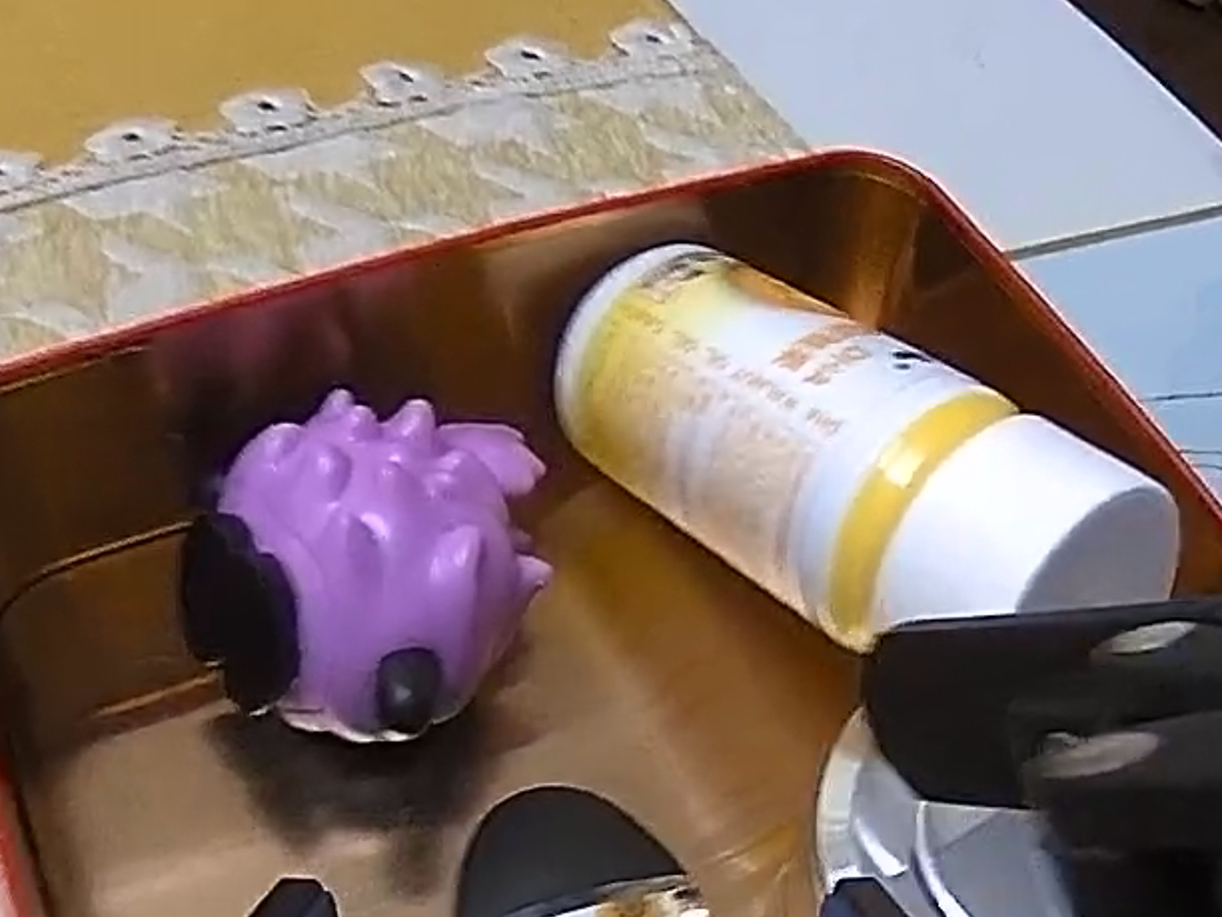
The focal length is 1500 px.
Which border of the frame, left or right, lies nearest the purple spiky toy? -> left
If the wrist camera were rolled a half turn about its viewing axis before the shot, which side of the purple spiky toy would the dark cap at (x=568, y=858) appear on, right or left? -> left
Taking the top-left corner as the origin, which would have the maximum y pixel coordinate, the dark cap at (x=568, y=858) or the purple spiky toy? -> the dark cap
